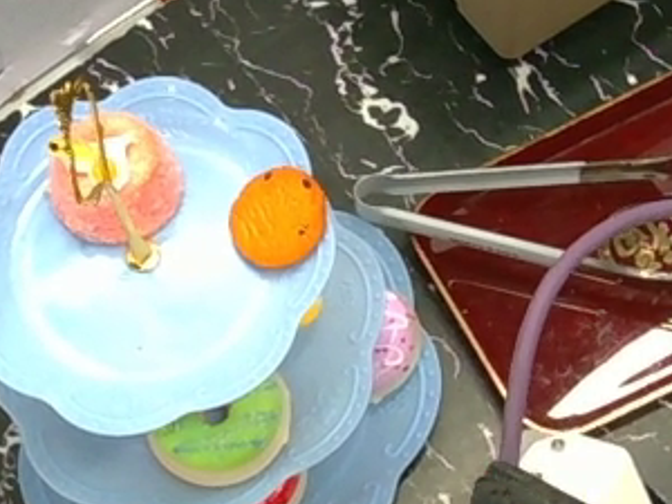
Quick check: width of the orange cookie near (278,211)? Report lengths in cm.
=> 4.1 cm
Measure the pink cake near (148,175) to the top tier near (135,346), straight line. Report lengths in cm.
=> 6.8 cm
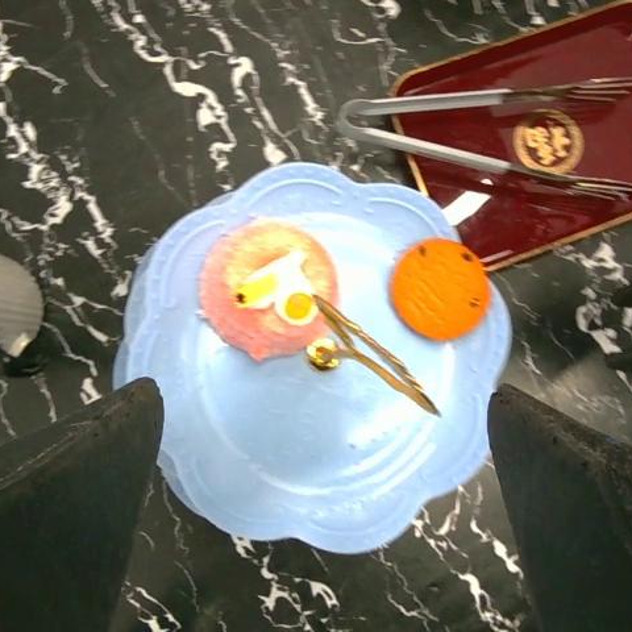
Measure the pink cake near (254,329) to the orange cookie near (437,283), straight line. Report lengths in cm.
=> 8.0 cm
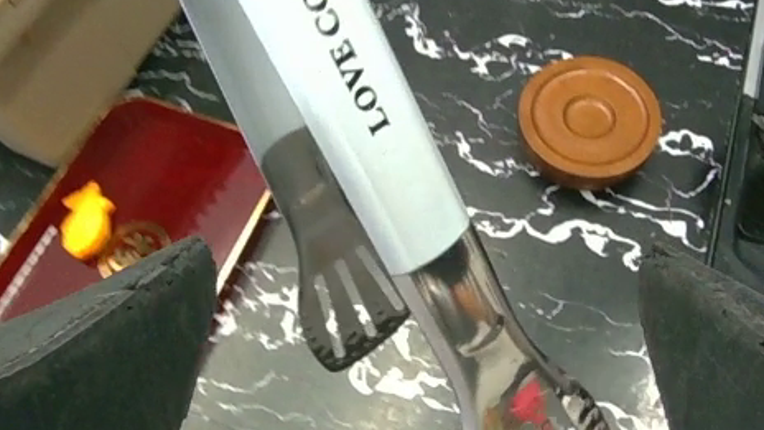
Measure the brown saucer near (590,109) to the dark red tray near (168,163), straight line. Report lengths in cm.
=> 34.2 cm
